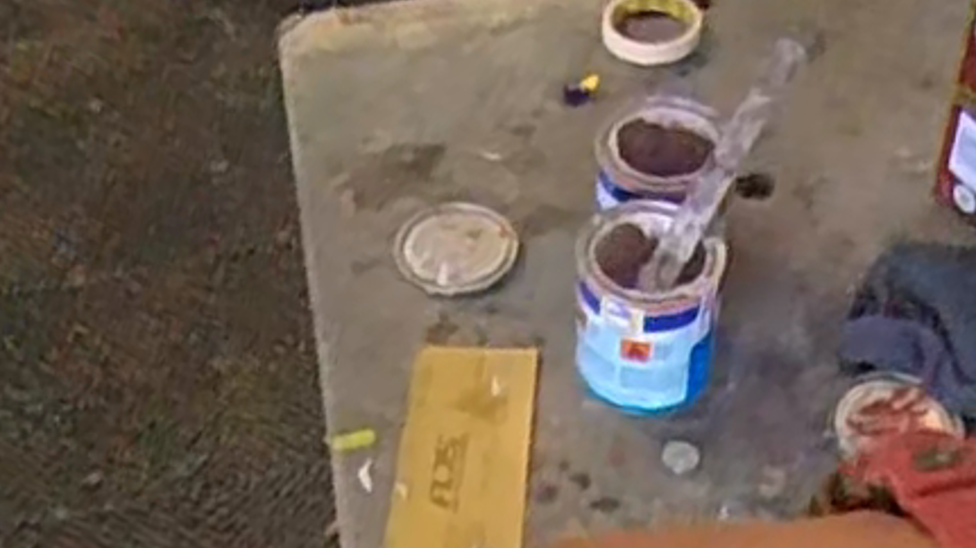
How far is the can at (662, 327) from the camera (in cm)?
107.4
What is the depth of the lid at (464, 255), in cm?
121.8
